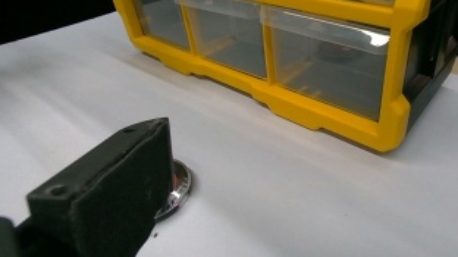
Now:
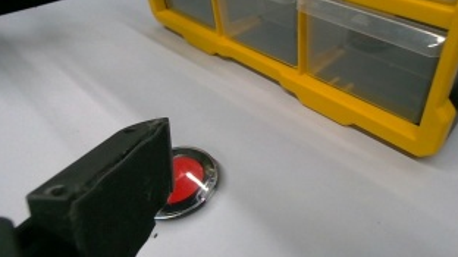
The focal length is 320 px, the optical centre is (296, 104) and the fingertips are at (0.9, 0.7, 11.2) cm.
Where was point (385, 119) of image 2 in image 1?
[350, 120]
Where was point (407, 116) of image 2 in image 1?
[369, 115]
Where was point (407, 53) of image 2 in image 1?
[367, 59]
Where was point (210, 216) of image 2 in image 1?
[184, 219]
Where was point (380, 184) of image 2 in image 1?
[347, 180]
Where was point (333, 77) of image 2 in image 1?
[302, 86]
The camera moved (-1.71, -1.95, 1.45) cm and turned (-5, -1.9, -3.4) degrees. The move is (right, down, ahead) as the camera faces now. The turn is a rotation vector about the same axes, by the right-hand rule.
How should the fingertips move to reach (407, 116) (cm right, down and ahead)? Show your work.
Match in image 1: (369, 115)
Lens distortion: small
With the camera's turn undone = (369, 115) rotated by (5, 1.9, 3.4) degrees = (380, 92)
Shift in x = 380 - 407 = -27 px
Pixels from centre = 380 - 296 = 84 px
Depth = (focal length * move right - pixels from centre * move ahead) / shift = (320 * (-1.71) - 84 * 1.45) / (-27) = (-547.2 - 121.8) / (-27) = -669 / (-27) = 24.8 cm
Right of the camera = (x - centre x) * depth / focal length = (407 - 296) * 24.8 / 320 = 8.6 cm
Down from the camera = (y - centre y) * depth / focal length = (116 - 104) * 24.8 / 320 = 0.9 cm
From the fingertips = (right, down, depth) - fingertips = (8.6, 0.9, 24.8) - (0.9, 0.7, 11.2) = (7.7, 0.2, 13.6) cm
Between the fingers? no
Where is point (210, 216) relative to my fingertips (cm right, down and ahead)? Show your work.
Match in image 1: (184, 219)
Lens distortion: small
With the camera's turn undone = (184, 219) rotated by (5, 1.9, 3.4) degrees = (193, 181)
Shift in y = 181 - 216 = -35 px
Pixels from centre = 181 - 104 = 77 px
Depth = (focal length * move down - pixels from centre * move ahead) / shift = (320 * (-1.95) - 77 * 1.45) / (-35) = (-624 - 111.65) / (-35) = -735.65 / (-35) = 21.0 cm
Right of the camera = (x - centre x) * depth / focal length = (210 - 296) * 21.0 / 320 = -5.6 cm
Down from the camera = (y - centre y) * depth / focal length = (216 - 104) * 21.0 / 320 = 7.3 cm
From the fingertips = (right, down, depth) - fingertips = (-5.6, 7.3, 21.0) - (0.9, 0.7, 11.2) = (-6.5, 6.6, 9.8) cm
Between the fingers? no
